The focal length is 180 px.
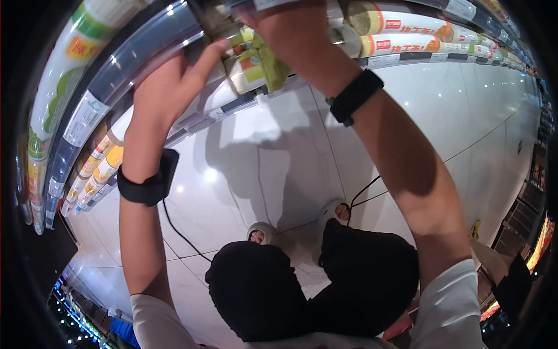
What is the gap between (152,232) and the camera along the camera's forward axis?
0.554ft

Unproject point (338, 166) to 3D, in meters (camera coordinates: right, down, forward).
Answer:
(0.164, -0.033, 0.562)

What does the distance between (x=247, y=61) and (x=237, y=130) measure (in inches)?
11.34

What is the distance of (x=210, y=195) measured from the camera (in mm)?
573

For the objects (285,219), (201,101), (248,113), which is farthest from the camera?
(285,219)

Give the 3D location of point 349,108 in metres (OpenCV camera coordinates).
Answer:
(0.062, -0.069, 0.162)

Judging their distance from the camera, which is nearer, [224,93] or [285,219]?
[224,93]

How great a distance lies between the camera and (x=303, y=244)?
0.66 metres

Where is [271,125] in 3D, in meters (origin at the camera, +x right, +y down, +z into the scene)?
(-0.045, -0.150, 0.505)

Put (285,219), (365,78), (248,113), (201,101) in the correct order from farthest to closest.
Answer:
1. (285,219)
2. (248,113)
3. (201,101)
4. (365,78)

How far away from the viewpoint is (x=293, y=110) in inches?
19.30

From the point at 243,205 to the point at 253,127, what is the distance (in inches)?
10.25

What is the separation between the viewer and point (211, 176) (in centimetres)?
54.9

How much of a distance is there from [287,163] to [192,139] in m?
0.32

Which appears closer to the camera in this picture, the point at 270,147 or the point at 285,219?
the point at 270,147

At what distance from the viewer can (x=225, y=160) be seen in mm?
531

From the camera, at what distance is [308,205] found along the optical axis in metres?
0.60

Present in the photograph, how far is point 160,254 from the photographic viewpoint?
0.19 m

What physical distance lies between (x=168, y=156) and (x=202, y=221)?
1.564 ft

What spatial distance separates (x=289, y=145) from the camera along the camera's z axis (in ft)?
1.73

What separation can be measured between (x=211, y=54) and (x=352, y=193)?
1.916 ft

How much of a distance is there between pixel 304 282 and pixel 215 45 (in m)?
0.91

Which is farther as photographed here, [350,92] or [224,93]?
[224,93]
